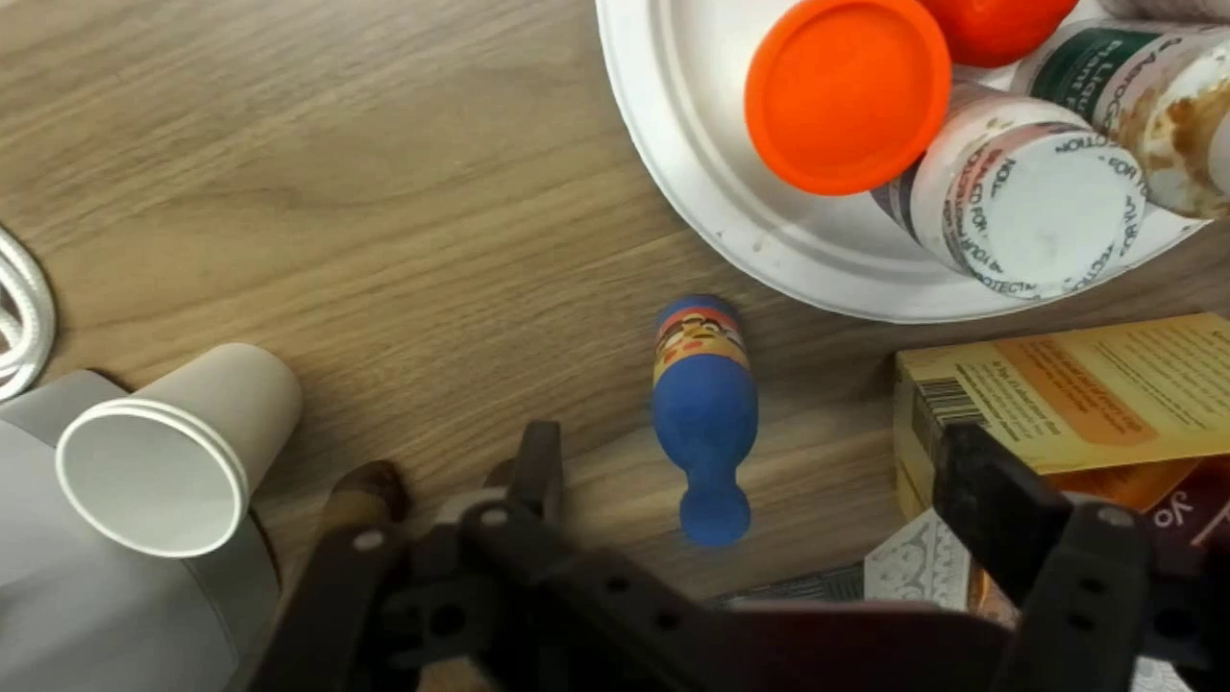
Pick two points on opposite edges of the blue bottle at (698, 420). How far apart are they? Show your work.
Real size ≈ 3.1 cm
Opposite edges: (651, 420), (758, 420)
Size in pixels = 758 - 651 = 107 px
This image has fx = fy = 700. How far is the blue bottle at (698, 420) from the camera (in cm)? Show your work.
Depth = focal length · real size / size in pixels = 700 · 3.1 / 107 = 20.3 cm
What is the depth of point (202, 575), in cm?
28.3
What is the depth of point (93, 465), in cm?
24.0
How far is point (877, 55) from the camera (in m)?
0.17
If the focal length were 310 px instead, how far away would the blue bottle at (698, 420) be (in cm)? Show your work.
Depth = focal length · real size / size in pixels = 310 · 3.1 / 107 = 9.0 cm
